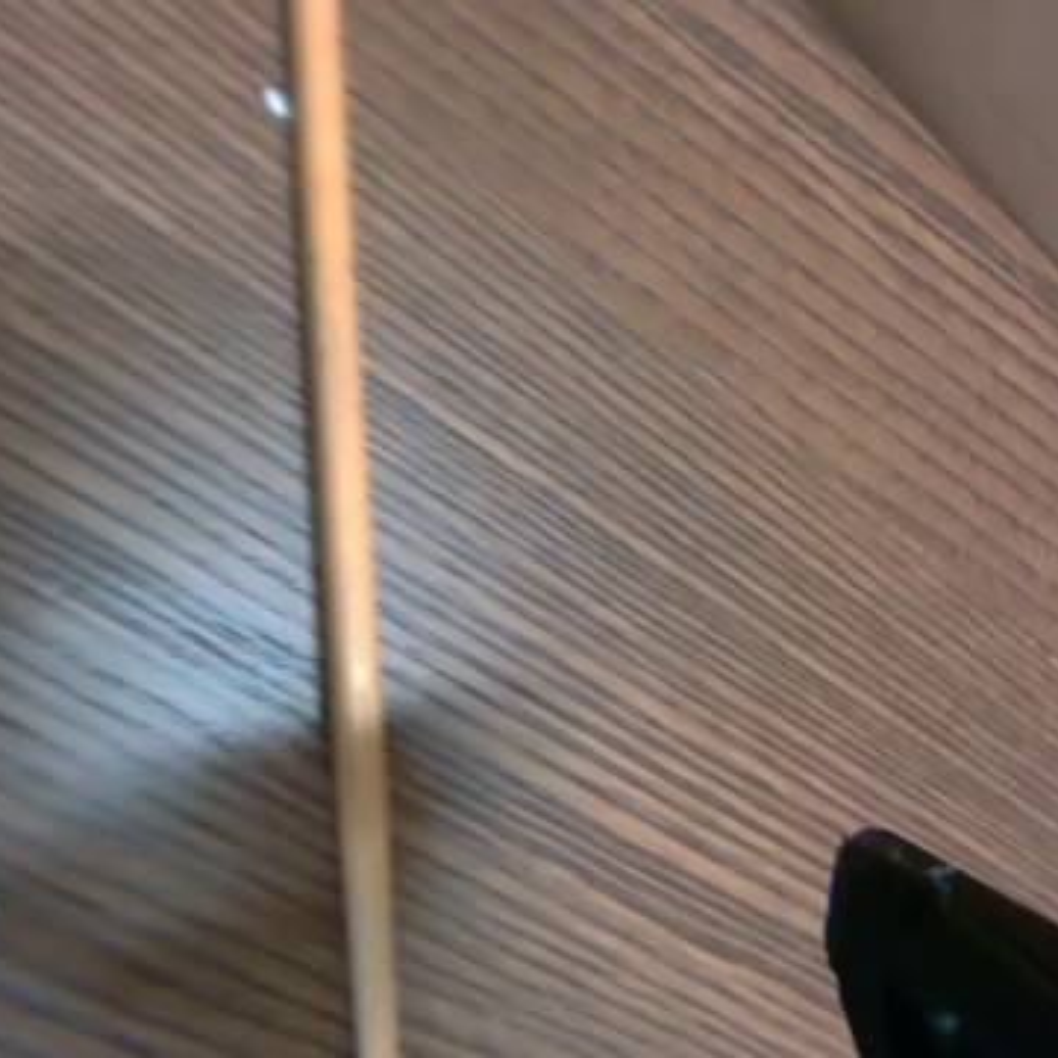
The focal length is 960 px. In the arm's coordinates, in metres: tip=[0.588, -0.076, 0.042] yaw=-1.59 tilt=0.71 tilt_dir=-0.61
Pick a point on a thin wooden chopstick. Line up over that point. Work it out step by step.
Thin wooden chopstick: at (342, 498)
Spot straight below the gripper: (266, 799)
Offset right in the picture ≈ 0.010 m
Offset up in the picture ≈ 0.043 m
Picture right, in the arm's axes = (cos(yaw), sin(yaw)) = (cos(-1.59), sin(-1.59)) = (-0.019, -1.000)
Picture up, in the arm's axes = (-sin(yaw), cos(yaw)) = (1.000, -0.019)
Move = offset right * picture right + offset up * picture up = 0.010 * (-0.019, -1.000) + 0.043 * (1.000, -0.019) = (0.043, -0.011) m
Goal = tip + move = (0.588, -0.076) + (0.043, -0.011) = (0.631, -0.087) m
Length of the move = sqrt(0.043^2 + (-0.011)^2) = 0.044 m
Lined up before the move (within 0.02 m)? 0.044 >= 0.02, so no
